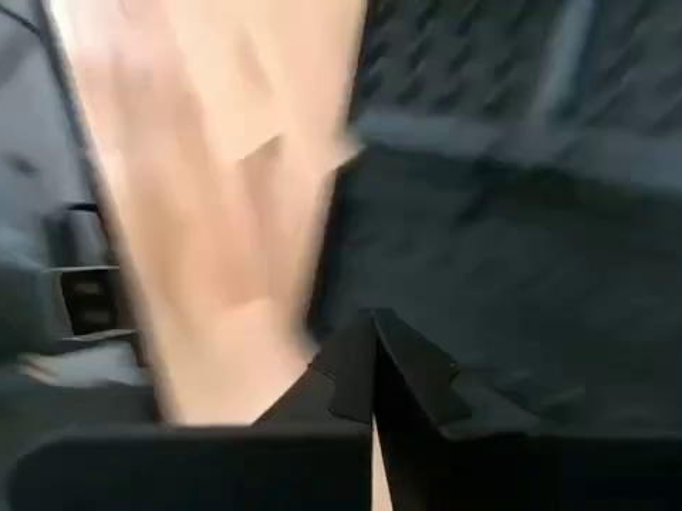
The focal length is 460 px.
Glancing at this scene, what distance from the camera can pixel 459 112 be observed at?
0.19 m

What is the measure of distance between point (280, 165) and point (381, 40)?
0.07 m

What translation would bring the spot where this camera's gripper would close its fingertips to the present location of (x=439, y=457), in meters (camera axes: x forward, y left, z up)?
(-0.047, -0.004, -0.008)

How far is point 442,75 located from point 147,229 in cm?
18.9

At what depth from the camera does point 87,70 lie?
0.30 metres

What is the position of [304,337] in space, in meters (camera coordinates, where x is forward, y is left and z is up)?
(0.227, 0.018, -0.040)

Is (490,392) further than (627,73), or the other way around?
(627,73)

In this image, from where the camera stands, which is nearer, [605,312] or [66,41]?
[605,312]

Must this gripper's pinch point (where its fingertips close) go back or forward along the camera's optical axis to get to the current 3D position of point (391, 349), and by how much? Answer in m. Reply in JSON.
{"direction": "back", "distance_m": 0.027}

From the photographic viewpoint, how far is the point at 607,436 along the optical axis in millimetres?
36

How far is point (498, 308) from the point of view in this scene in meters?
0.18

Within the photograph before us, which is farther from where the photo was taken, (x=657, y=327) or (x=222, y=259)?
(x=222, y=259)

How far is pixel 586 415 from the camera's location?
0.554 ft

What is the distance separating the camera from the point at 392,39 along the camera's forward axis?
0.20 meters

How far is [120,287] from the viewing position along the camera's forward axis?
288 mm

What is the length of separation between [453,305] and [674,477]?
0.509 ft

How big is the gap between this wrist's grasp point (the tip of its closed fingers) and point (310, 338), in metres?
0.12

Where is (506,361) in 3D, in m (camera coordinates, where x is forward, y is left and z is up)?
(0.182, -0.065, -0.042)

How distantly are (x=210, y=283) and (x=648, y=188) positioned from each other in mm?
205

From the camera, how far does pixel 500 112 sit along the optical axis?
0.588 feet

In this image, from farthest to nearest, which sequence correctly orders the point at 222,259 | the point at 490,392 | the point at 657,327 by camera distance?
1. the point at 222,259
2. the point at 657,327
3. the point at 490,392

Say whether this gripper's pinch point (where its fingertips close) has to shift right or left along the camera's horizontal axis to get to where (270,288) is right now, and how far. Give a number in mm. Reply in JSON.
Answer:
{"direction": "left", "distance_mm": 45}

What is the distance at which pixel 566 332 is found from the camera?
0.17 metres

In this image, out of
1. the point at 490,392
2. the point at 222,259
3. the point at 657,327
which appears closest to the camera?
the point at 490,392

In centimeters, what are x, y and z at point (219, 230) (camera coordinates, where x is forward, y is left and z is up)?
(25.0, 6.6, 1.3)

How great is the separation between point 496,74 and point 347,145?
0.07 m

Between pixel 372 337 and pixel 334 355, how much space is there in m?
0.01
